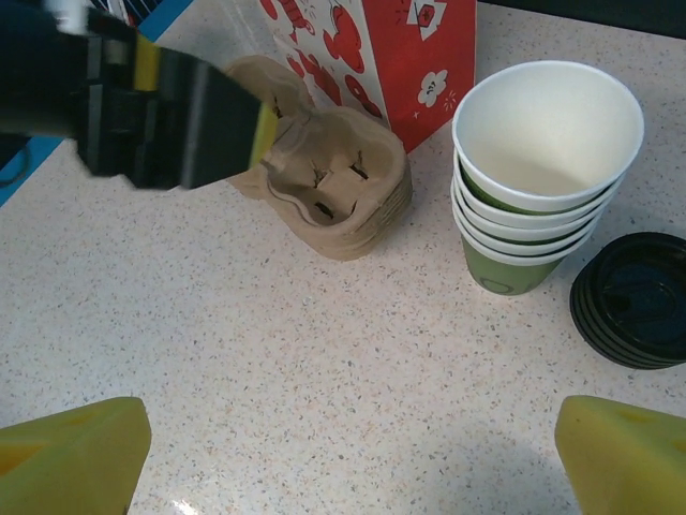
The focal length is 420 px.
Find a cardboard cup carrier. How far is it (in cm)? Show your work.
Pixel: (343, 182)
Endpoints: (267, 202), (341, 106)
Apparent size = sqrt((341 - 267)^2 + (202 - 106)^2) = 121 px
Actual size: about 10.1 cm
Distance from the camera = focal length * actual size / apparent size = 420 * 10.1 / 121 = 35.1 cm
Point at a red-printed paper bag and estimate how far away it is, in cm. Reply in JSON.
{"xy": [413, 48], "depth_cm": 34.0}
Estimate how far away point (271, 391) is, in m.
0.37
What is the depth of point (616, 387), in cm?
30.9
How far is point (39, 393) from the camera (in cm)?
42.3
